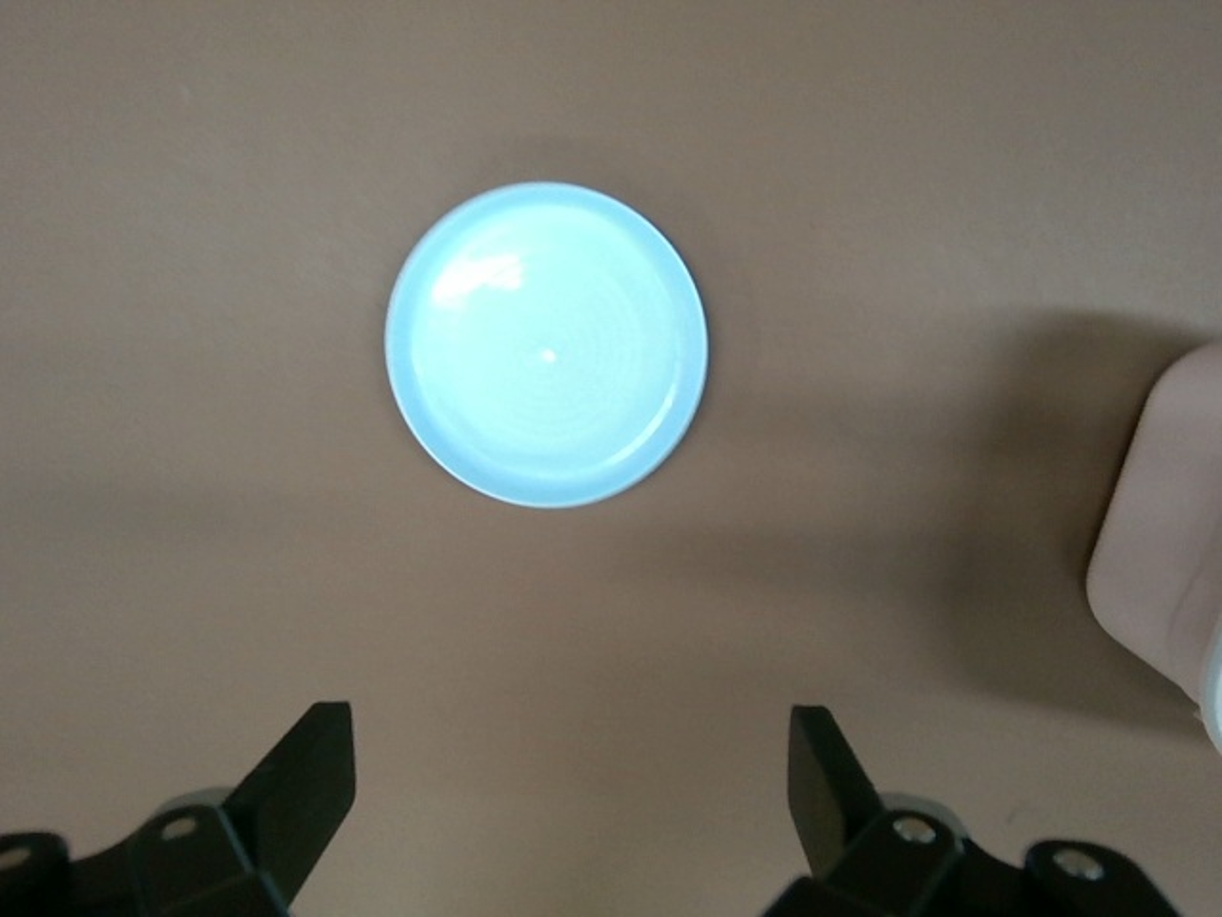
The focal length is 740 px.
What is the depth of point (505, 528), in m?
0.466
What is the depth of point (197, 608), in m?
0.474
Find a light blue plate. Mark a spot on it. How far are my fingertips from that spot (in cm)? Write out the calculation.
Where the fingertips would meet: at (570, 746), depth ≈ 16.4 cm
Light blue plate: at (548, 339), depth ≈ 43.9 cm
Ahead = object depth - fingertip depth = 43.9 - 16.4 = 27.5 cm
Right of the fingertips ≈ -3.0 cm
Down from the fingertips ≈ -13.8 cm
Total distance = √(ahead² + right² + down²) = √(27.5² + (-3.0)² + (-13.8)²) = 30.9 cm
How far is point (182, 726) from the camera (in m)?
0.490
